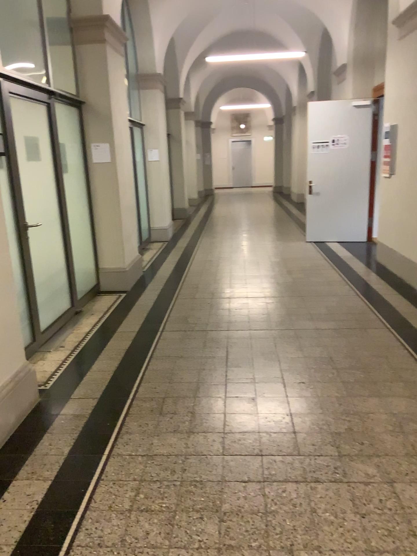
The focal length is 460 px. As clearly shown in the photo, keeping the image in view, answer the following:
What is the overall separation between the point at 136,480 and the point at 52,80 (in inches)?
145

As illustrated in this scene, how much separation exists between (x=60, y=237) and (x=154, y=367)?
1.80 metres

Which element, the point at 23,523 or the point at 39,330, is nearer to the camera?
the point at 23,523

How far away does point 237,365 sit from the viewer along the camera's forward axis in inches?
137

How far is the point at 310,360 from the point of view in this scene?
3480 mm

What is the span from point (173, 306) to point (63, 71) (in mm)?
2606

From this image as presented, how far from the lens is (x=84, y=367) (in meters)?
3.51

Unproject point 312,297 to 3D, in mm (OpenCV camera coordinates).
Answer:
(1128, 275, 4938)

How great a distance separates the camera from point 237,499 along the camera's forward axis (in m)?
2.10

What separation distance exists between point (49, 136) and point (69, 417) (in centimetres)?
262

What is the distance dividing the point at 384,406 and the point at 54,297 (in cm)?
299

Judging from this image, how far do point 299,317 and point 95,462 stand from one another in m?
2.55

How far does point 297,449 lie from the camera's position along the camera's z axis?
2.44 meters

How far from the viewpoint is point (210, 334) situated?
4.07 m

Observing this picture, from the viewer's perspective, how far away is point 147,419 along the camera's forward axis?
110 inches

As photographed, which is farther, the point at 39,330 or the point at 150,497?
the point at 39,330

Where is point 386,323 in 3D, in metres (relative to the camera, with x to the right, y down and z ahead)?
(1.62, 0.47, 4.18)

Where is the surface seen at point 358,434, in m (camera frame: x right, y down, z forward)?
(0.83, 0.90, 2.55)

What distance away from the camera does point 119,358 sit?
366 centimetres

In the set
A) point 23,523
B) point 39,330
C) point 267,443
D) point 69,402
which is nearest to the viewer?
point 23,523

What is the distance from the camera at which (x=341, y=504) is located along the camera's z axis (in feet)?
6.72

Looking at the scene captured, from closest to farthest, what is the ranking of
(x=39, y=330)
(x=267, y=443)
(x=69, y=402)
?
(x=267, y=443) < (x=69, y=402) < (x=39, y=330)
